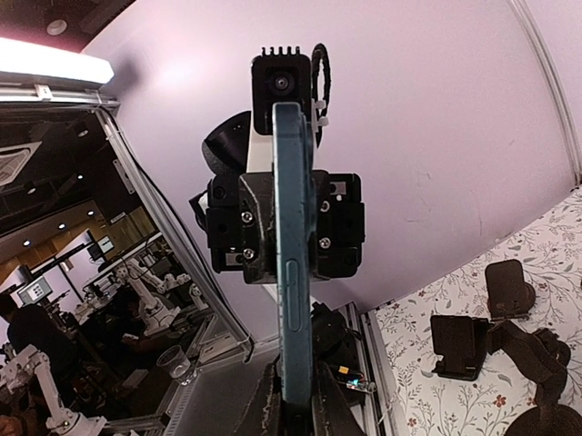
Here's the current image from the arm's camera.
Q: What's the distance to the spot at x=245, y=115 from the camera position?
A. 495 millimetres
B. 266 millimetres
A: B
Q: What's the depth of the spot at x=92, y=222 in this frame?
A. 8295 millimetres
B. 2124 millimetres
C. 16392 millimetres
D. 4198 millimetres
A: D
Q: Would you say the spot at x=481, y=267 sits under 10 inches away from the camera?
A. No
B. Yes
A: A
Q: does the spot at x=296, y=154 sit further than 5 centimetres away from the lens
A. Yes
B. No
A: A
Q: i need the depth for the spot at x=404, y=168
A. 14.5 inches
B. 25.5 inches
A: B
